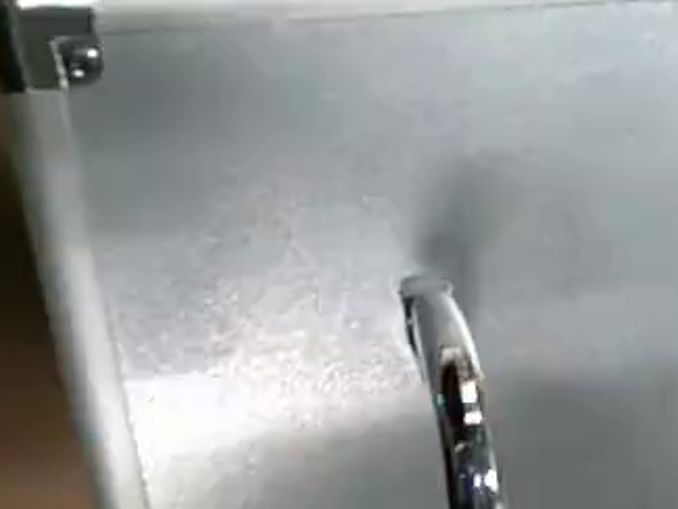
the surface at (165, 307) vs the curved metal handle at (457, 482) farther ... The surface at (165, 307)
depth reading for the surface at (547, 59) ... 159 millimetres
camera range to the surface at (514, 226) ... 166 millimetres
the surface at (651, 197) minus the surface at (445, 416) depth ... 24 millimetres
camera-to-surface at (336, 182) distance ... 162 millimetres
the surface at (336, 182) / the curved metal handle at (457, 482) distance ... 63 millimetres
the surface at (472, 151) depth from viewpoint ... 162 millimetres
